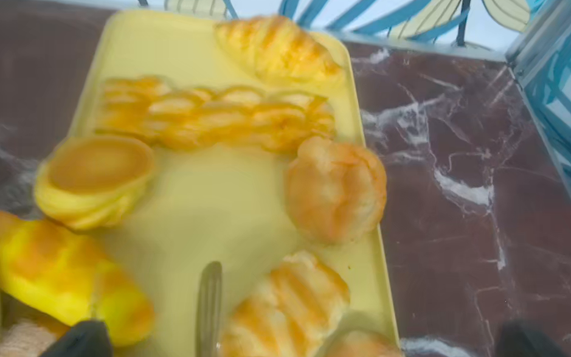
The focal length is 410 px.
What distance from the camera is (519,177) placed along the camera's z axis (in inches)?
17.60

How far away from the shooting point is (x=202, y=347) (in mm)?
293

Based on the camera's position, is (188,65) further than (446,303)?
Yes

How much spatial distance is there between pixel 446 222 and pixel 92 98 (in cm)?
35.3

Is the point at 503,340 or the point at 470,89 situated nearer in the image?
the point at 503,340

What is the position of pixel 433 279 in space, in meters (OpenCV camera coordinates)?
(0.131, 0.079, 0.374)

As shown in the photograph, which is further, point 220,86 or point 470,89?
point 470,89

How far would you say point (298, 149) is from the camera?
1.196 ft

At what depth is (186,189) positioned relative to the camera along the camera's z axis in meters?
0.366

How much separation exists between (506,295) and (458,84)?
24.3cm

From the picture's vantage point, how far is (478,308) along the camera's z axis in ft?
1.209

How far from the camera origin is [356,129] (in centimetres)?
42.6

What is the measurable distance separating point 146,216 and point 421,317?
238 mm

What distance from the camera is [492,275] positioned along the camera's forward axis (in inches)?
15.20

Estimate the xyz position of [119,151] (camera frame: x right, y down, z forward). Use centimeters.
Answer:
(-12.8, -2.2, 32.4)

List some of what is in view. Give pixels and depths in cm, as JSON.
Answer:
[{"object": "braided loaf", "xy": [213, 117], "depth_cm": 37.2}, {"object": "croissant", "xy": [281, 50], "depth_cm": 40.9}]

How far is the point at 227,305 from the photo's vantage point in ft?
1.077
